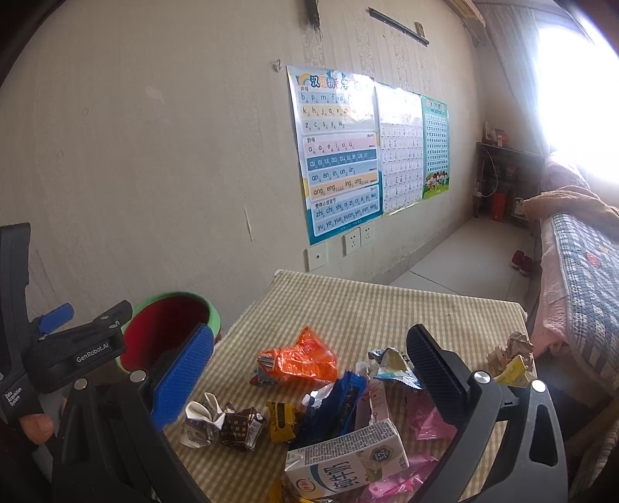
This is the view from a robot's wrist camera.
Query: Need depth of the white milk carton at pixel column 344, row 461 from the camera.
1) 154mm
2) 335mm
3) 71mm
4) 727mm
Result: 1
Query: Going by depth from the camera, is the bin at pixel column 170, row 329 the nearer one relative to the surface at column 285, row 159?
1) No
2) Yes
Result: 2
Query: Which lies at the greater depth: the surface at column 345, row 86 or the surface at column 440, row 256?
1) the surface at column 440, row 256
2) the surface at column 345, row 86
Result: 1
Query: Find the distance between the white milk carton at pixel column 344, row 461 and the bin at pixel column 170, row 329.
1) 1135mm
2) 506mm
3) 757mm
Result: 2
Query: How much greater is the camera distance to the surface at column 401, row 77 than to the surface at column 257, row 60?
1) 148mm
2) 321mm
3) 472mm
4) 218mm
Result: 2
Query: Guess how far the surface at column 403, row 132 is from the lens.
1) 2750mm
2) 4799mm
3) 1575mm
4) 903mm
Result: 4
